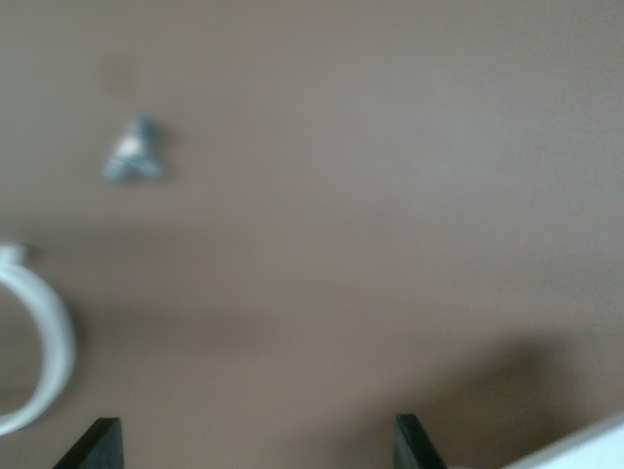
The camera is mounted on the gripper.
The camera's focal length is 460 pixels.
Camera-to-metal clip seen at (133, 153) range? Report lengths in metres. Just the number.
0.361

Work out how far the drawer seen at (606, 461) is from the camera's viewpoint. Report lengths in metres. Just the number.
0.290

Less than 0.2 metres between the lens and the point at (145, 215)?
nope

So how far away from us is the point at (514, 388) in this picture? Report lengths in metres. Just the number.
0.449

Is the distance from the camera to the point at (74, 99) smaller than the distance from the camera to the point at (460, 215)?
yep

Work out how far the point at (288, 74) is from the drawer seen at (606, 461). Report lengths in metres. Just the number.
0.353

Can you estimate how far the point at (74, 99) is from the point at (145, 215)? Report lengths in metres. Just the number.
0.107

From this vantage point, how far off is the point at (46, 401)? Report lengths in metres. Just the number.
0.378

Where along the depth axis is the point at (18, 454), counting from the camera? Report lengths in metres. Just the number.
0.393

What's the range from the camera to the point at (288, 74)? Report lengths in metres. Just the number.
0.382

